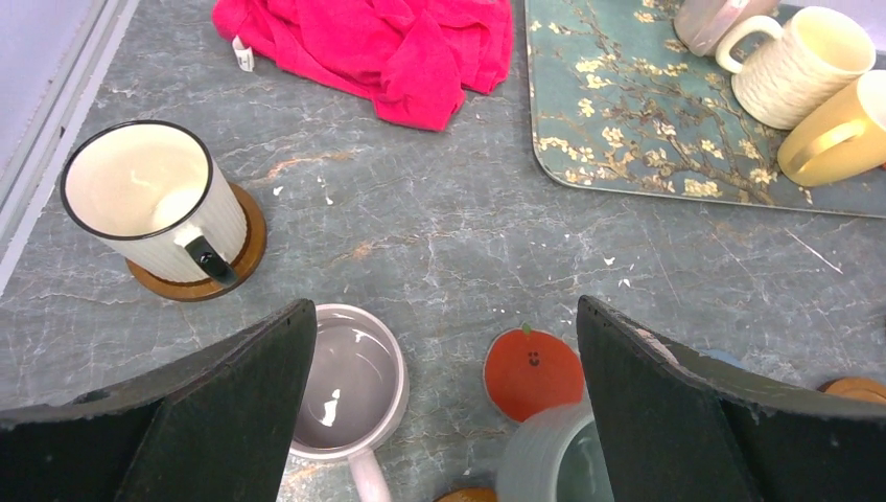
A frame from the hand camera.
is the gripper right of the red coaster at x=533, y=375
no
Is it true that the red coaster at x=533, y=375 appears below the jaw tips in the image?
Yes.
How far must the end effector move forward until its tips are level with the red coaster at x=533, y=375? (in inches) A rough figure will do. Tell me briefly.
The red coaster at x=533, y=375: 3 in.
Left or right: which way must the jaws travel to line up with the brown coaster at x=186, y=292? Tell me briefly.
Left, judging by the image.
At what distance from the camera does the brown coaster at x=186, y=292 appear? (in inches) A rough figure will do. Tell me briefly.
That's 14 in.
